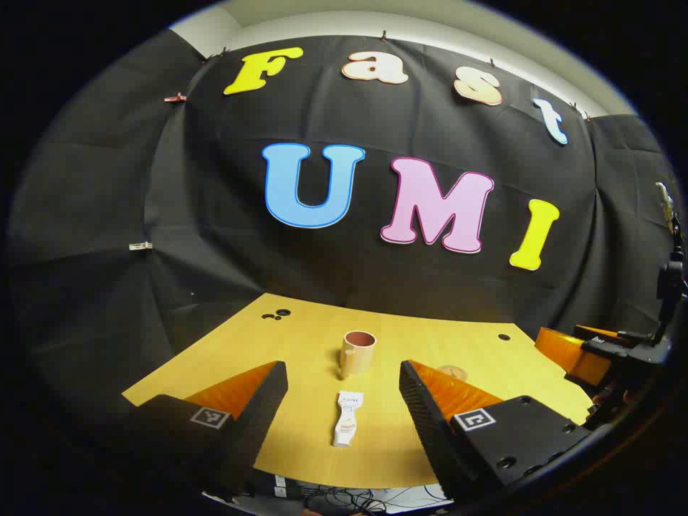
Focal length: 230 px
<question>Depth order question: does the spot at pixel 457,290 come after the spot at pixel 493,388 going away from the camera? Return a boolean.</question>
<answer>True</answer>
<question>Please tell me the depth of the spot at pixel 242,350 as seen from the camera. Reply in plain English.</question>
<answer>The spot at pixel 242,350 is at a depth of 50.4 centimeters.</answer>
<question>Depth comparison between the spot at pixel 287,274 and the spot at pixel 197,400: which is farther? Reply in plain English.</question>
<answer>Of the spot at pixel 287,274 and the spot at pixel 197,400, the one farther from the camera is the spot at pixel 287,274.</answer>
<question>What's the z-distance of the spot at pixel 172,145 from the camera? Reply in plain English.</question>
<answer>Looking through the camera, the spot at pixel 172,145 is about 61.4 centimeters away.</answer>
